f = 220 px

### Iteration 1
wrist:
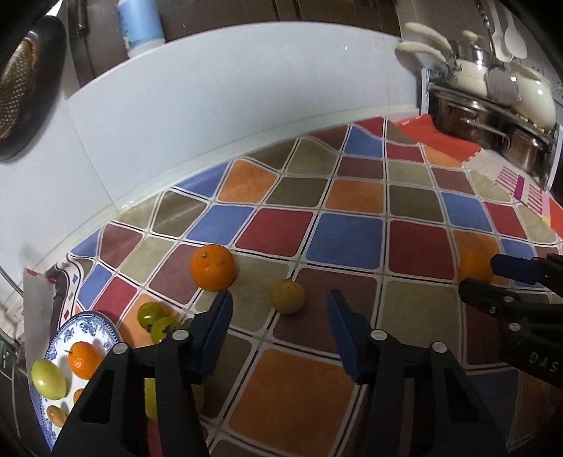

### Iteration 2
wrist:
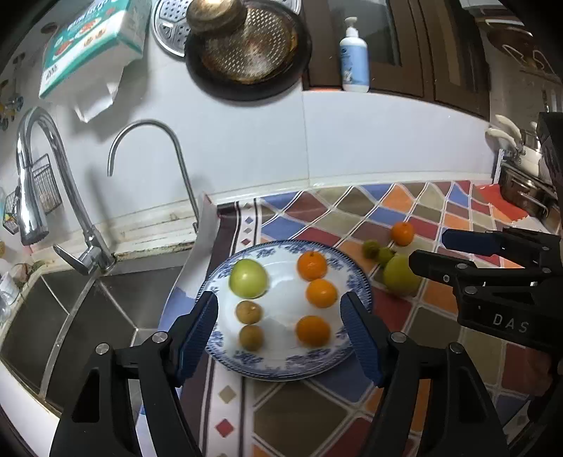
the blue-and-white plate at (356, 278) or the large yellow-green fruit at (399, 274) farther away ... The blue-and-white plate
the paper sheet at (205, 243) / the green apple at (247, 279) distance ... 14.2 cm
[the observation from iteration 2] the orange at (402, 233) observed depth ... 30.9 cm
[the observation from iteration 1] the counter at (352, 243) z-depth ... 19.8 cm
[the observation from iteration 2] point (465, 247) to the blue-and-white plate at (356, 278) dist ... 15.0 cm
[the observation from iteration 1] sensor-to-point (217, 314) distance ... 9.3 cm
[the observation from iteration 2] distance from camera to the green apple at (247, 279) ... 24.6 cm
